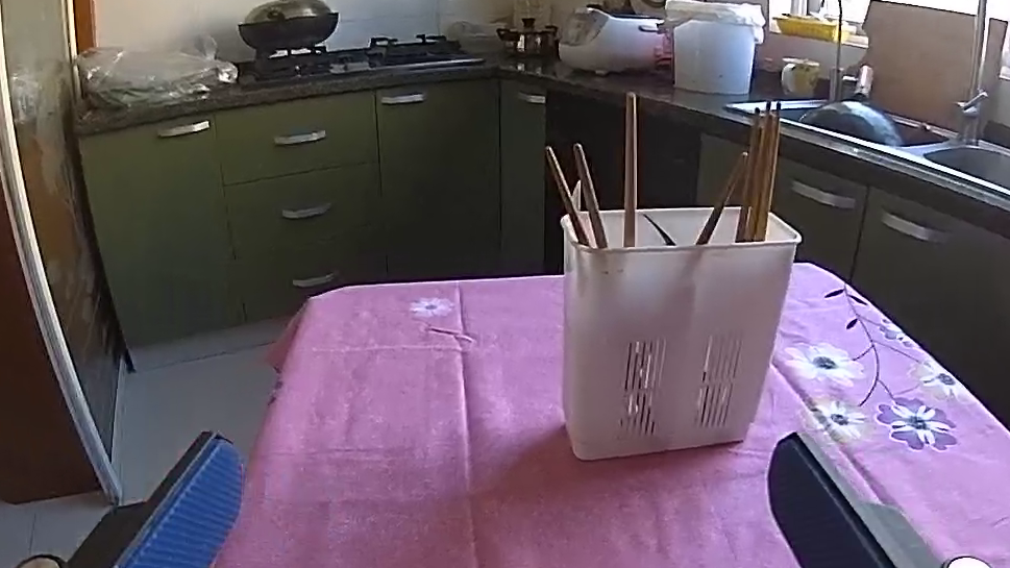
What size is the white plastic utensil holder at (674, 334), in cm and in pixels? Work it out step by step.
Physical size ≈ 16.3 cm
Opposite edges: (681, 209), (682, 447)
Apparent size = √((682 - 681)² + (447 - 209)²) = 238 px
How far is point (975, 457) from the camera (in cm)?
37.9
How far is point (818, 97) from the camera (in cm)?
142.2
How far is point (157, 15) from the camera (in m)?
1.853
